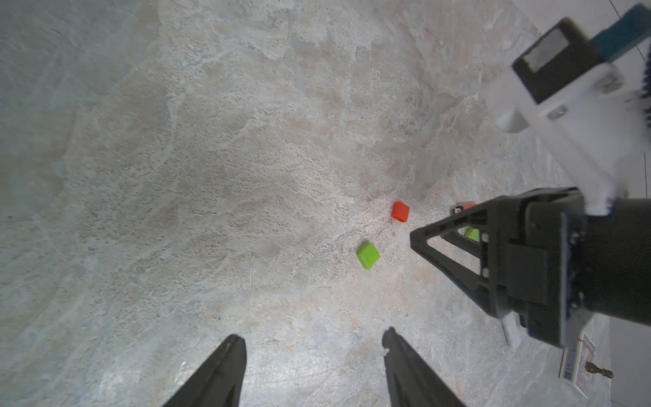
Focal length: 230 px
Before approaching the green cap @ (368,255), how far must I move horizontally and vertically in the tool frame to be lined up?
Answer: right by 48 millimetres, down by 38 millimetres
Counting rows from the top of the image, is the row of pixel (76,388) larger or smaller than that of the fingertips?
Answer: larger
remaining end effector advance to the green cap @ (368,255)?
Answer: 107 millimetres
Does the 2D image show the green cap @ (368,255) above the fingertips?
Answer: yes
